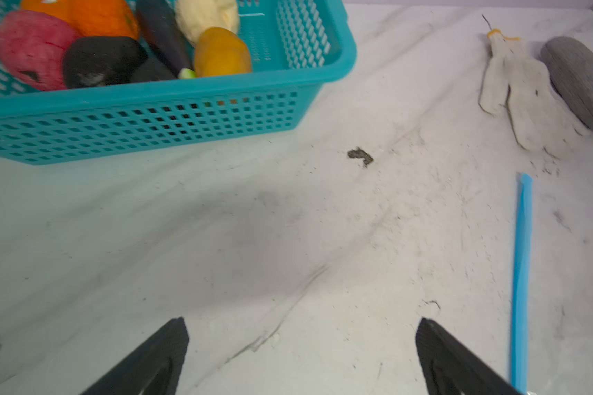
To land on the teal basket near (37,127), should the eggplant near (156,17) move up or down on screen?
Down.

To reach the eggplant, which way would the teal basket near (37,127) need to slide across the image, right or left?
Right.

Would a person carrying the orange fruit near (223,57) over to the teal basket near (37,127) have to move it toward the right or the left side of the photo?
Left.

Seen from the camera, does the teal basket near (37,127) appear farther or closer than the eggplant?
Closer.

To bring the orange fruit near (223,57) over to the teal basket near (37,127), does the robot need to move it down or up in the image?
Down.

